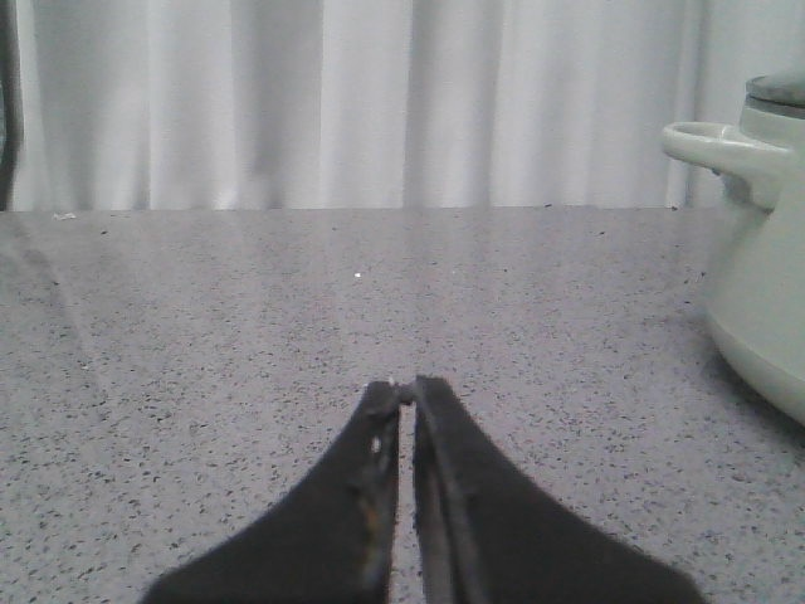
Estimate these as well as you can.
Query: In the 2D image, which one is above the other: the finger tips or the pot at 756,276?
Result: the pot at 756,276
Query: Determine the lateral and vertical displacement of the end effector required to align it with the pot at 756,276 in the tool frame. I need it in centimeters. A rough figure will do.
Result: 15 cm to the right / 2 cm down
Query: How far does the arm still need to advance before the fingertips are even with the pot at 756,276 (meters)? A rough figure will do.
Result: 0.15 m
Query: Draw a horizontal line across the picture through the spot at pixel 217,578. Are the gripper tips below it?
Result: no
